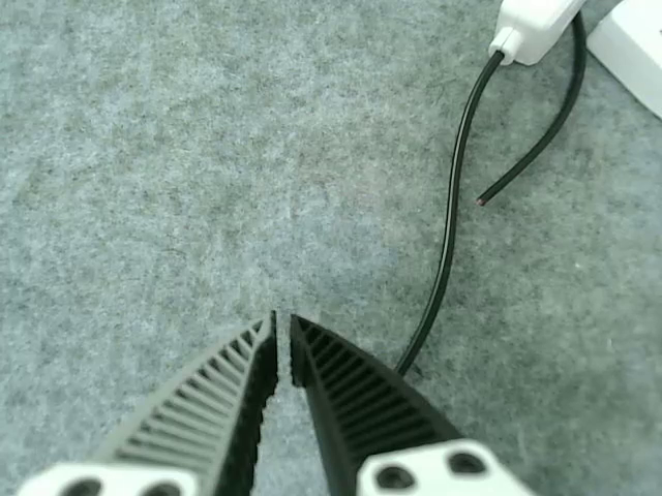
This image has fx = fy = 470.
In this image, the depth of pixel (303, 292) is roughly 15.5 centimeters.
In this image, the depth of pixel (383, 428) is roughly 8.5 centimeters.
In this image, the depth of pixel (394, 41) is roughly 17.1 centimeters.
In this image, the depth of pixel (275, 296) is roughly 15.5 centimeters.
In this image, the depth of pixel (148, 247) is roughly 15.8 centimeters.
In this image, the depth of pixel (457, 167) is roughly 15.9 centimeters.
